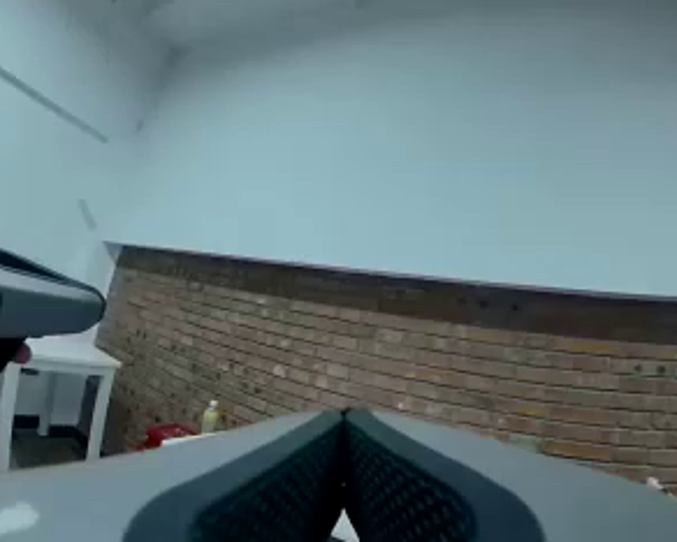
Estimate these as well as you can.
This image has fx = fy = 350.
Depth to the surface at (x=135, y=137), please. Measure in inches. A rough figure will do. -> About 95 in.
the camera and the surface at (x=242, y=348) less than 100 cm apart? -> No.
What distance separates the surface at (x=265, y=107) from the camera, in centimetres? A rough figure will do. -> About 184 cm.
